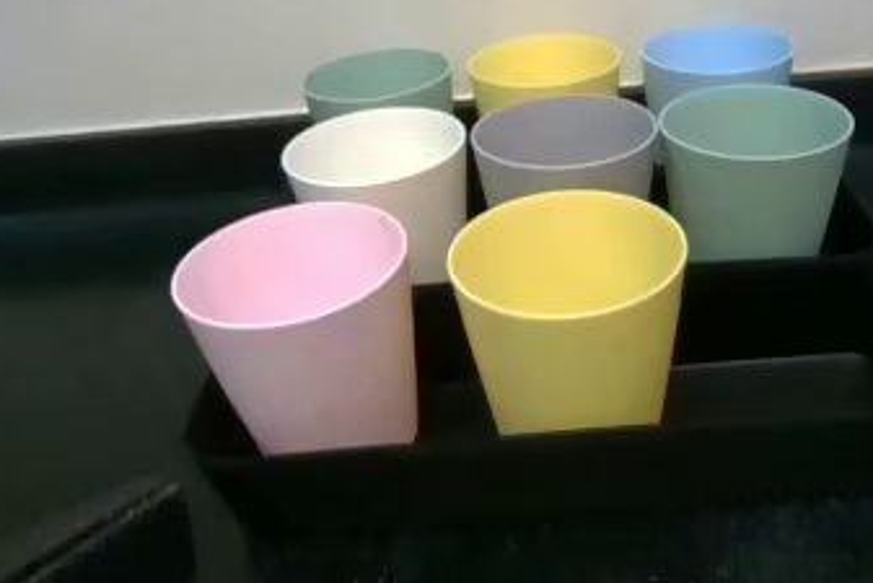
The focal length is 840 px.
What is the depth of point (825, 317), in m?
0.329
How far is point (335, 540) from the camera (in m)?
0.282
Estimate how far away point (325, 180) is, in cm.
36.4
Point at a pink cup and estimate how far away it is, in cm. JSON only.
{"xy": [299, 325], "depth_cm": 23.2}
